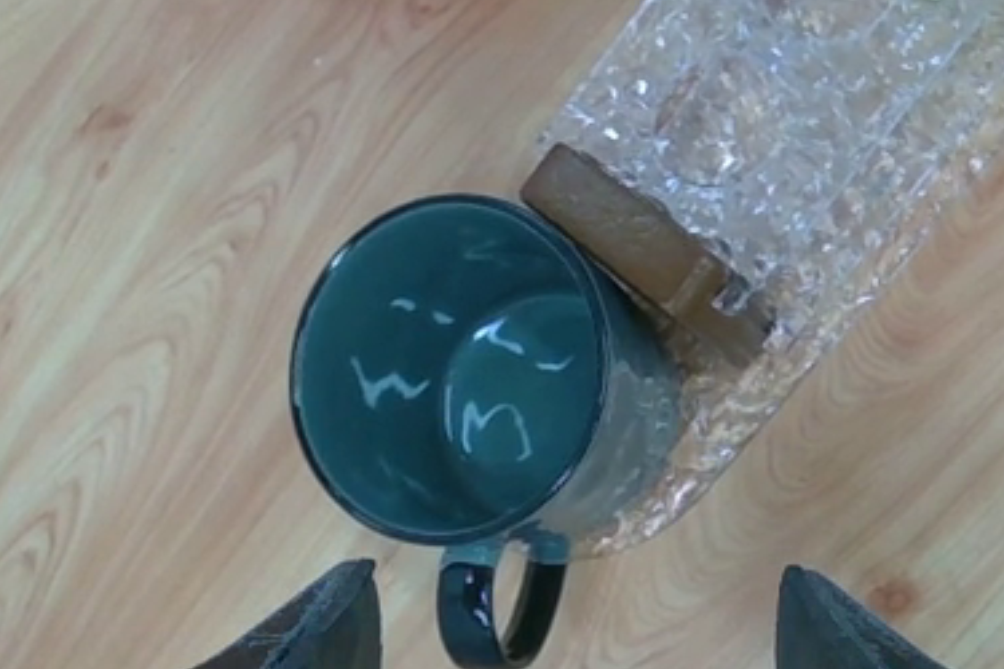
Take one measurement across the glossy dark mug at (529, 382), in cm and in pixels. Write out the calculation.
Real size ≈ 8.9 cm
Endpoints: (352, 516), (632, 305)
Size in the image = √((632 - 352)² + (516 - 305)²) = 351 px
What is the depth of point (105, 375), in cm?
44.7
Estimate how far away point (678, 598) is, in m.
0.36
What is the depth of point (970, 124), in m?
0.31
